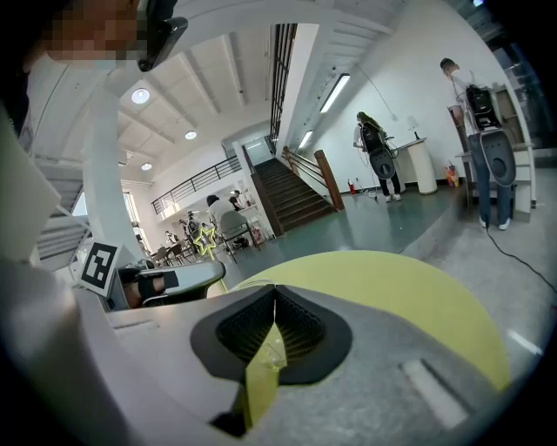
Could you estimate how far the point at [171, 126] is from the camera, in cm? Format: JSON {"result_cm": 436.9}
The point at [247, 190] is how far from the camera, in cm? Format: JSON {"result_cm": 256.4}
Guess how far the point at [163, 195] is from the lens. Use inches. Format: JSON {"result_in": 223.9}
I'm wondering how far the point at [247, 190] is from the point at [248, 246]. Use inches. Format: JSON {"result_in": 44.4}
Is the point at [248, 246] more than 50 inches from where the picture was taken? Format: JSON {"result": true}
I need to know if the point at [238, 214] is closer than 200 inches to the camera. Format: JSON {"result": true}
